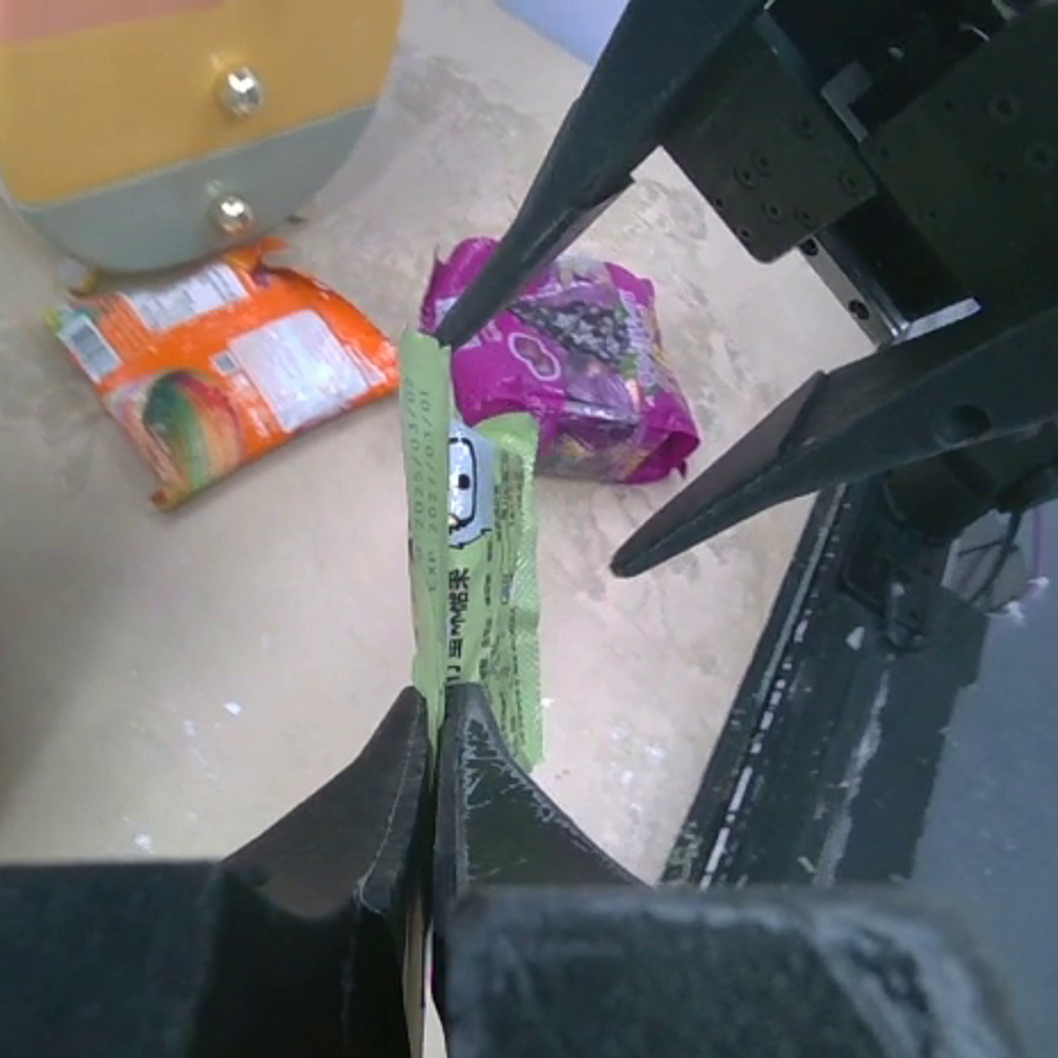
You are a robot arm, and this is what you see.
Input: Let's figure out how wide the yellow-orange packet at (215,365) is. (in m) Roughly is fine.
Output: Around 0.15 m.
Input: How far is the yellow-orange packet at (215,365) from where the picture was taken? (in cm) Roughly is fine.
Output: Around 48 cm.
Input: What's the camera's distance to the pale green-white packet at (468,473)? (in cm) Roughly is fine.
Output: Around 15 cm.
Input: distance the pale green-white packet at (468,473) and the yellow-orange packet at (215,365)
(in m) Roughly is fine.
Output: Around 0.37 m.
